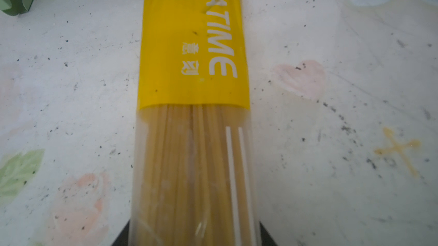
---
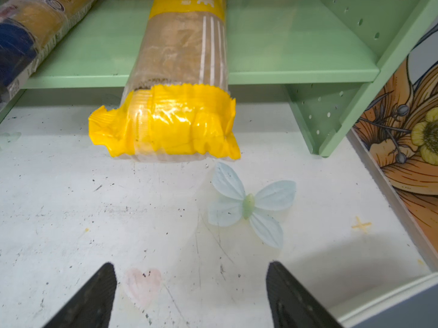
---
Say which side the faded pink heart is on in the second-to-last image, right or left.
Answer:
Right.
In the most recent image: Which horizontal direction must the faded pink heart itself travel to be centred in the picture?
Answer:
Right.
